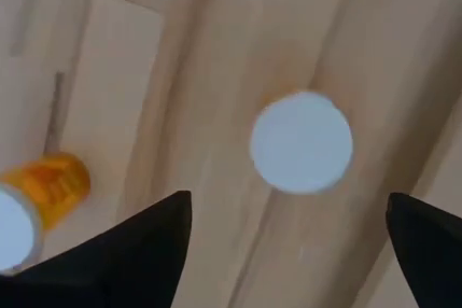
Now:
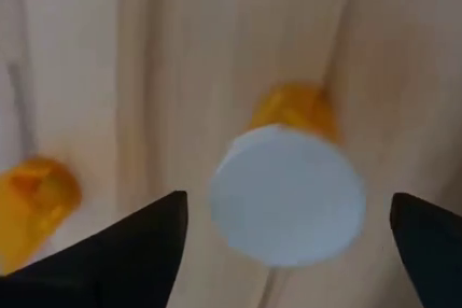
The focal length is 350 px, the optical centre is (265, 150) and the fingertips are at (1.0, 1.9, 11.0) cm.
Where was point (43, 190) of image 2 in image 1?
[60, 181]
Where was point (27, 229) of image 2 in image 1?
[42, 217]
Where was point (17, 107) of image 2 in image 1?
[52, 108]
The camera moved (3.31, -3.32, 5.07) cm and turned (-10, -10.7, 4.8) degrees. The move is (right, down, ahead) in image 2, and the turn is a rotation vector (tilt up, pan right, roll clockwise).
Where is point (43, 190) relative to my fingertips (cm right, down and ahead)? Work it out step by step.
Same point in image 1: (60, 181)
Lens distortion: small
Corrected for the turn = (60, 181) rotated by (10, 10.7, -4.8) degrees = (141, 133)
Parallax in x = 141 - 43 = 98 px
Pixels from centre = 141 - 265 = -124 px
Depth = (focal length × move right - pixels from centre × move ahead) / parallax = (350 × 3.31 - (-124) × 5.07) / 98 = (1158.5 - (-628.68)) / 98 = 1787.18 / 98 = 18.2 cm
Right of the camera = (x - centre x) × depth / focal length = (43 - 265) × 18.2 / 350 = -11.5 cm
Down from the camera = (y - centre y) × depth / focal length = (190 - 150) × 18.2 / 350 = 2.1 cm
Offset = (right, down, depth) - fingertips = (-11.5, 2.1, 18.2) - (1.0, 1.9, 11.0) = (-12.5, 0.2, 7.2) cm
Would the fingertips close on that exact spot? no
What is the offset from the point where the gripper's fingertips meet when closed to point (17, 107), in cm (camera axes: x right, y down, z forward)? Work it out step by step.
Same point in image 1: (52, 108)
Lens distortion: small
Corrected for the turn = (52, 108) rotated by (10, 10.7, -4.8) degrees = (123, 65)
Parallax in x = 123 - 17 = 106 px
Pixels from centre = 123 - 265 = -142 px
Depth = (focal length × move right - pixels from centre × move ahead) / parallax = (350 × 3.31 - (-142) × 5.07) / 106 = (1158.5 - (-719.94)) / 106 = 1878.44 / 106 = 17.7 cm
Right of the camera ≈ -12.7 cm
Down from the camera ≈ -2.2 cm
Offset = (right, down, depth) - fingertips = (-12.7, -2.2, 17.7) - (1.0, 1.9, 11.0) = (-13.7, -4.1, 6.7) cm
Would the fingertips close on that exact spot? no
